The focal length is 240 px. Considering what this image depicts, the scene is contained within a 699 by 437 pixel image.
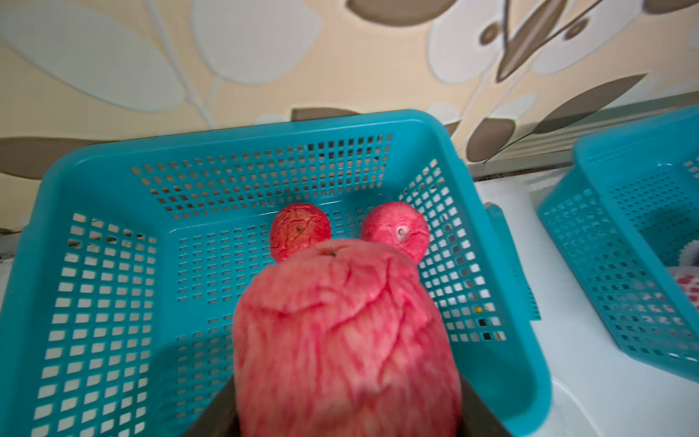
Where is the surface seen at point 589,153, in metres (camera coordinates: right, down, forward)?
(0.265, -0.066, 0.268)

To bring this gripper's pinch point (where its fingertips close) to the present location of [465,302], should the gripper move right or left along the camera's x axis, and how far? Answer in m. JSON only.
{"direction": "right", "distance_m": 0.110}

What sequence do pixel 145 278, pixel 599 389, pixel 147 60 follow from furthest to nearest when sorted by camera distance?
1. pixel 599 389
2. pixel 145 278
3. pixel 147 60

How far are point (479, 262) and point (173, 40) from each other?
0.903 ft

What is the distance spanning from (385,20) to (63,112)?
0.811 ft

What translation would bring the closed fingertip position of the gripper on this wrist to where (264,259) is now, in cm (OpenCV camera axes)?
(-9.7, -0.5, 18.6)

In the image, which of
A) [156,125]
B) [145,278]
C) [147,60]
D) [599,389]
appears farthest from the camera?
[599,389]

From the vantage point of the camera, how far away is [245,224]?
0.294 metres

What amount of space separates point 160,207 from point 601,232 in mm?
467

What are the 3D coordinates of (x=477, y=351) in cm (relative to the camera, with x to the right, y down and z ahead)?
(11.5, 11.1, 21.6)

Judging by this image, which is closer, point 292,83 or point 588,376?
point 292,83

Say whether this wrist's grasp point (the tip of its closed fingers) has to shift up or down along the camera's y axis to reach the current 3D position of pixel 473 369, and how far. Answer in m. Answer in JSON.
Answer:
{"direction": "down", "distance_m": 0.075}

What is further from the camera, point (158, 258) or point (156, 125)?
point (158, 258)

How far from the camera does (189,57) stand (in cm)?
17.0

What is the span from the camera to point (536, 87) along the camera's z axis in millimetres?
269

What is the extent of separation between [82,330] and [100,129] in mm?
148

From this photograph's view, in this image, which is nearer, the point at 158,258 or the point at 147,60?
the point at 147,60

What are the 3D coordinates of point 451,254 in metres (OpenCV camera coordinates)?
(0.102, 0.034, 0.239)

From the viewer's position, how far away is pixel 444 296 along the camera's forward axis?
251 millimetres

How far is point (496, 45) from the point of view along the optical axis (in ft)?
0.700

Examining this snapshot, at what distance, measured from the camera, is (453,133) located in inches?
12.20

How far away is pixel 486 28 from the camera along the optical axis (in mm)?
197

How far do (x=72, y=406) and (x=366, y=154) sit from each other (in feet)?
0.981

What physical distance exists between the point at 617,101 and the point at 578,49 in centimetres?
16.4

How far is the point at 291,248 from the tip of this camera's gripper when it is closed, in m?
0.148

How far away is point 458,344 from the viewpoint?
23.6 cm

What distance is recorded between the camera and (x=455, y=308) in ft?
0.785
